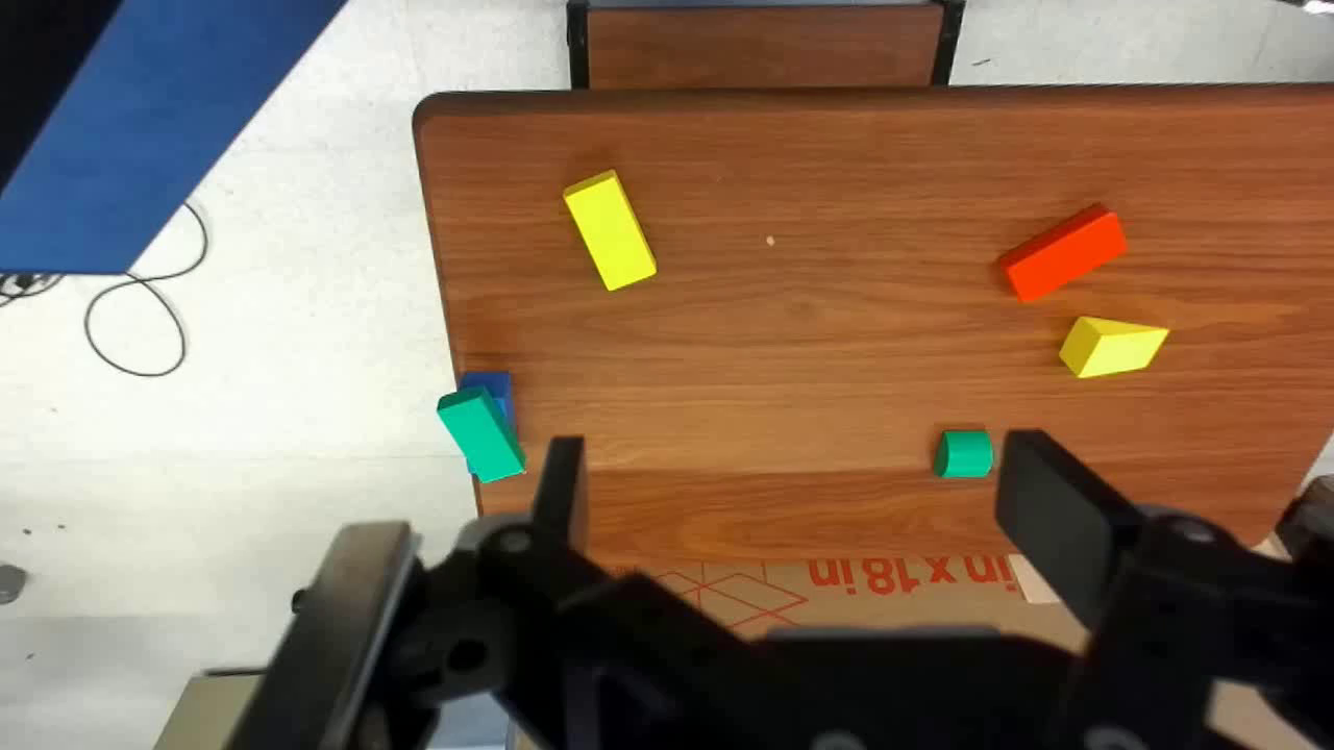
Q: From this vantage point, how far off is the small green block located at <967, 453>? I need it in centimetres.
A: About 51.8 centimetres
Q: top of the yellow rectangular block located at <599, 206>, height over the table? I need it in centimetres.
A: About 1.7 centimetres
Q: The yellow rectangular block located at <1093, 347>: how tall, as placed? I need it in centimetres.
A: About 2.5 centimetres
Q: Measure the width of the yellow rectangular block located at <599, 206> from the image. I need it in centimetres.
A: About 3.0 centimetres
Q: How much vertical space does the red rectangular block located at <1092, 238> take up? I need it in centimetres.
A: About 1.5 centimetres
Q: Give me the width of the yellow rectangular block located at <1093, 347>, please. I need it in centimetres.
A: About 3.1 centimetres
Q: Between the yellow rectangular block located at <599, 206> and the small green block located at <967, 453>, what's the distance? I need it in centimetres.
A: About 30.1 centimetres
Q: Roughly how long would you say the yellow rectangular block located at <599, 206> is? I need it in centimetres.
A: About 6.1 centimetres
